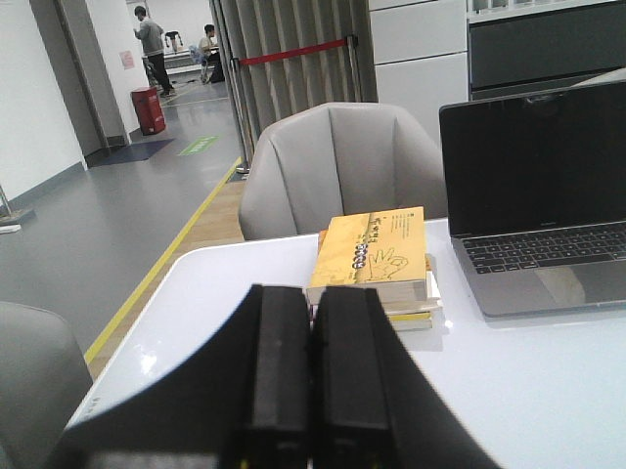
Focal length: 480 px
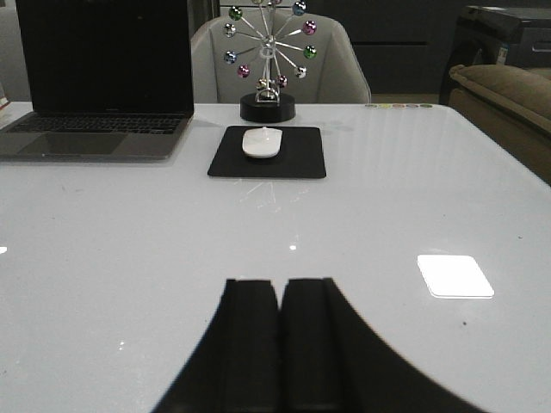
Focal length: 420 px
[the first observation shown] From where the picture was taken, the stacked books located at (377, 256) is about 62.5 centimetres away.
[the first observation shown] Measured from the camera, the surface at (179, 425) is 6.5 centimetres away.
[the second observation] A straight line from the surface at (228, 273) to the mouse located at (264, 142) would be 27.8 centimetres long.
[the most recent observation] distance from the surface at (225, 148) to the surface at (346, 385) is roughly 60.6 centimetres
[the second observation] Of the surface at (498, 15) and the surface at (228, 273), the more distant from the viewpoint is the surface at (498, 15).
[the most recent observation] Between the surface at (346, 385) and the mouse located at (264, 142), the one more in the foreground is the surface at (346, 385).
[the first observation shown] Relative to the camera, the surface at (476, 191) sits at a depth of 73.8 centimetres.
